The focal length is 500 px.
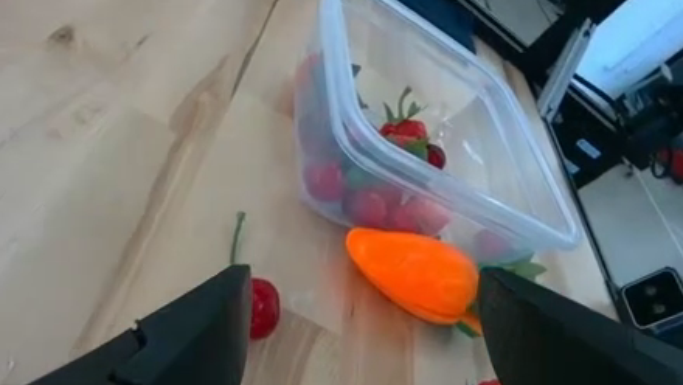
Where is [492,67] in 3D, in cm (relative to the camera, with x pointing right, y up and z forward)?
(14.8, 12.3, 50.2)

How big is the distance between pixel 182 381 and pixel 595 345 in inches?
2.23

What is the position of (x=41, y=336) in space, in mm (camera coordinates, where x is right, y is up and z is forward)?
(-84, -40, 136)

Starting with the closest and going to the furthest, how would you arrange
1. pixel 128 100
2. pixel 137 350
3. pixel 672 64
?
pixel 137 350 → pixel 128 100 → pixel 672 64

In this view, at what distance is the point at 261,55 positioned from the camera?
0.29 metres

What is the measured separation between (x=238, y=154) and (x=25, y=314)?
11.3cm

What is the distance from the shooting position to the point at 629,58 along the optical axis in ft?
5.77

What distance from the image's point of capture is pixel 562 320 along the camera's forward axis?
7.9cm

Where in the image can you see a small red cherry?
(263,308)

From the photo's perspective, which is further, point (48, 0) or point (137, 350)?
point (48, 0)

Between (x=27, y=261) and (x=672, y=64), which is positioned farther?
(x=672, y=64)

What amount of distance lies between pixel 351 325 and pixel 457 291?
5.0 centimetres

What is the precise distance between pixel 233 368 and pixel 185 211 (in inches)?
4.44

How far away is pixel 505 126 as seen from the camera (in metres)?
0.32

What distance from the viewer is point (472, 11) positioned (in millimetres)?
511

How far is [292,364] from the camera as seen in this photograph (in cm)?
18.2

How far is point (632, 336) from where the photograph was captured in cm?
7.4

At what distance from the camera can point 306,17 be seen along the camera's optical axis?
13.69 inches
